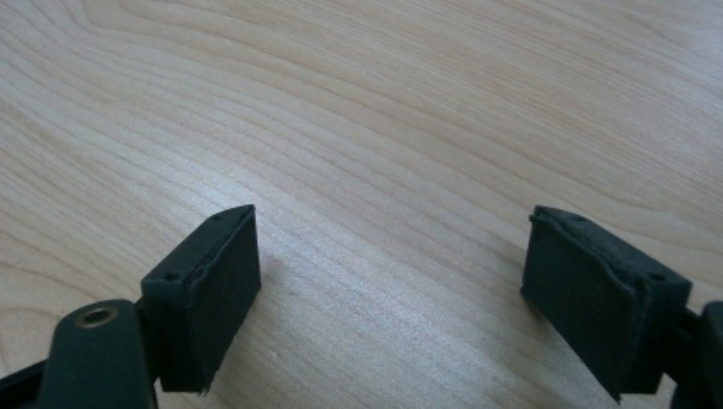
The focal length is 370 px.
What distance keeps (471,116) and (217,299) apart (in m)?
0.105

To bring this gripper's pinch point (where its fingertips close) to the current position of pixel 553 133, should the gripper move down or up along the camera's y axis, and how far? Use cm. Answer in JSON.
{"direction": "up", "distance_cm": 3.1}

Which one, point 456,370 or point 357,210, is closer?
point 456,370

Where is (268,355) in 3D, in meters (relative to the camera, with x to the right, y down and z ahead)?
(-0.024, 0.039, 0.096)

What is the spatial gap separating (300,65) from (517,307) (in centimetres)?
11.6

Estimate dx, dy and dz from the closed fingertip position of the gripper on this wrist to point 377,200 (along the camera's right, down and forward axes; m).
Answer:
(-0.004, -0.008, 0.004)

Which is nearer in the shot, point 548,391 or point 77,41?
point 548,391

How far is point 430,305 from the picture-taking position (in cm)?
10.1

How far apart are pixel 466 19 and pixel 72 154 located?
0.529ft

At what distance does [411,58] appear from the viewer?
5.83 inches

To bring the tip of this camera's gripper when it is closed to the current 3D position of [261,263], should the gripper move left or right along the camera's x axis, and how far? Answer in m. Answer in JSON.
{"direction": "left", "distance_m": 0.038}

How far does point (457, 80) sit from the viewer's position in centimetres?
14.2

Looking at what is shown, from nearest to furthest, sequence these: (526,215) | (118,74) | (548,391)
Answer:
(548,391) → (526,215) → (118,74)

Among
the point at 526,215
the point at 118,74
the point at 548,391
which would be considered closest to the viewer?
the point at 548,391

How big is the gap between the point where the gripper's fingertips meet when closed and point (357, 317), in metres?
0.029

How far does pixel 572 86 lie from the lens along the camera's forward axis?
140mm

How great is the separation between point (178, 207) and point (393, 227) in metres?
0.067

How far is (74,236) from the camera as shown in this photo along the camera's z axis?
111 mm

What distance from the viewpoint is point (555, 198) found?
116 millimetres

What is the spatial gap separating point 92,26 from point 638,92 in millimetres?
224

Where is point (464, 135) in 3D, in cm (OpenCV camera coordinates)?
(3.6, -2.4, 12.9)

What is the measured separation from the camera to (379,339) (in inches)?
3.81

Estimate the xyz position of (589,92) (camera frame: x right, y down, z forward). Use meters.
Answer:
(0.086, -0.042, 0.138)

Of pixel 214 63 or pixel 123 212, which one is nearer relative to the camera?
pixel 123 212

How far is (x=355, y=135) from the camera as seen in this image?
5.09 inches

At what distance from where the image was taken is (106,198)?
117mm

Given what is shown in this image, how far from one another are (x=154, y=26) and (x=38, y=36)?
4.7 centimetres
